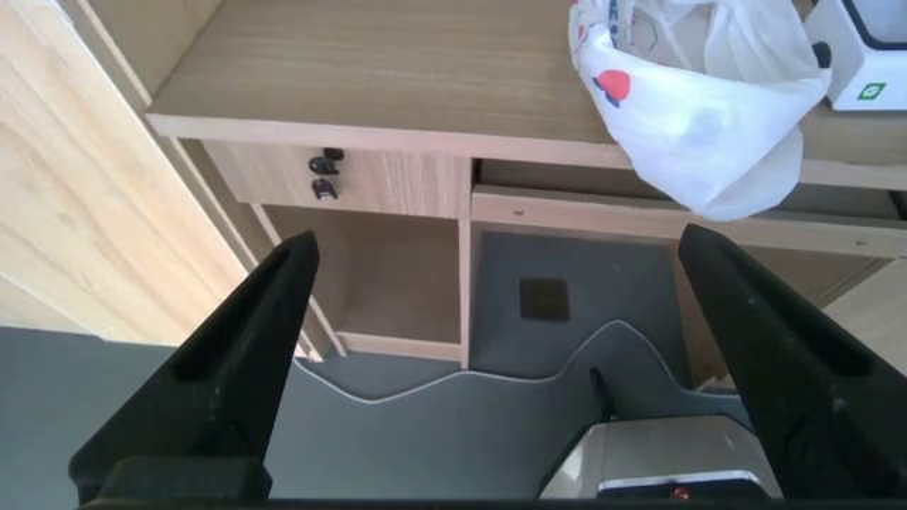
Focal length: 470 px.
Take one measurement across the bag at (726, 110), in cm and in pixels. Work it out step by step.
Physical span ≈ 17.8 cm
Edge pixels: (598, 110), (808, 110)
Span in the image = 808 − 598 = 210 px
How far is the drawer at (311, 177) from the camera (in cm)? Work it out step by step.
Physical span ≈ 28.8 cm
Edge pixels: (219, 172), (468, 187)
Span in the image = √((468 − 219)² + (187 − 172)²) = 249 px
Distance from the camera = focal length × physical span / span in the image = 470 × 28.8 / 249 = 54.4 cm
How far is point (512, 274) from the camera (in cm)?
117.2
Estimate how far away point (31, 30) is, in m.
0.389
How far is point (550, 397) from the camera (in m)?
1.007
